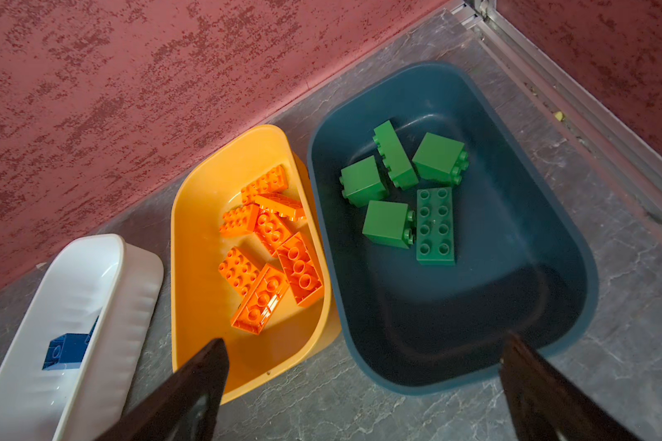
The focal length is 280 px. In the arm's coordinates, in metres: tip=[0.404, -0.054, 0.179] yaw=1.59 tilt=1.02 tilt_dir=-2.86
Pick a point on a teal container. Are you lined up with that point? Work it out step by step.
Teal container: at (570, 257)
Spot straight below the gripper: (437, 357)
Gap right in the image ≈ 0.098 m
Gap up in the image ≈ 0.051 m
Image right, in the arm's axes = (cos(yaw), sin(yaw)) = (cos(1.59), sin(1.59)) = (-0.019, 1.000)
Image up, in the arm's axes = (-sin(yaw), cos(yaw)) = (-1.000, -0.019)
Move = gap right × image right + gap up × image up = 0.098 × (-0.019, 1.000) + 0.051 × (-1.000, -0.019) = (-0.053, 0.097) m
New position = tip + move = (0.404, -0.054) + (-0.053, 0.097) = (0.351, 0.043) m
Distance to move = √((-0.053)² + 0.097²) = 0.111 m
Lined up (within 0.02 m)? 0.111 ≥ 0.02, so no
